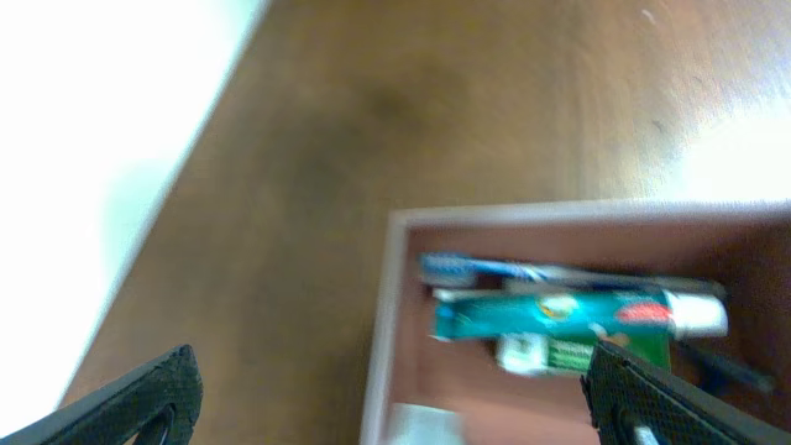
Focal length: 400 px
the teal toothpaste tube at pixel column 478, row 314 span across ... 2.3 centimetres
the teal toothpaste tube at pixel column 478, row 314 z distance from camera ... 23.6 centimetres
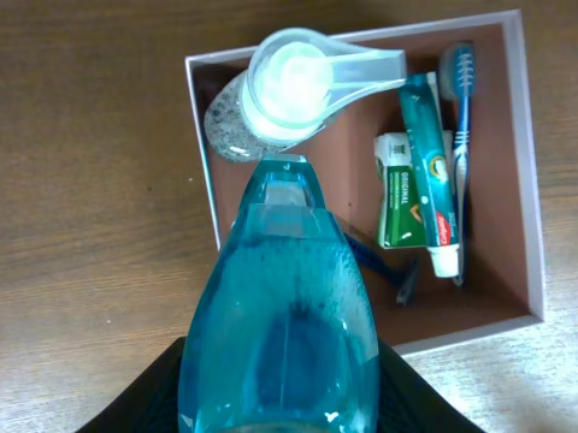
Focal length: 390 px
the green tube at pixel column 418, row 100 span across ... 2.1 centimetres
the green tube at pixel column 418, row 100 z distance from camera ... 27.4 centimetres
